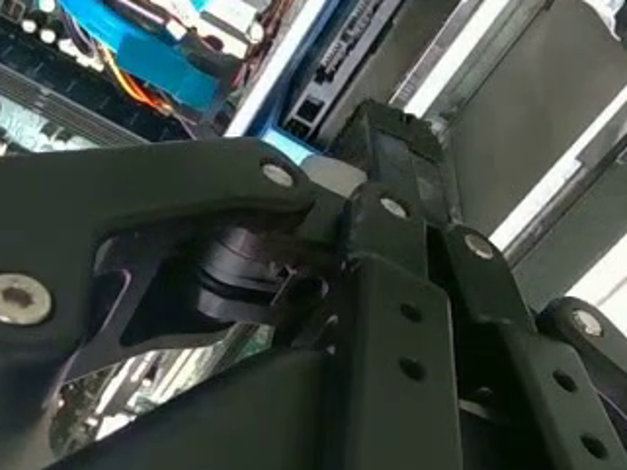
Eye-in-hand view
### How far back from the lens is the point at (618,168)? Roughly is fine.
199 mm

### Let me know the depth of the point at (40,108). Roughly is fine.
375 mm

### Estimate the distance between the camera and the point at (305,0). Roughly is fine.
210 mm

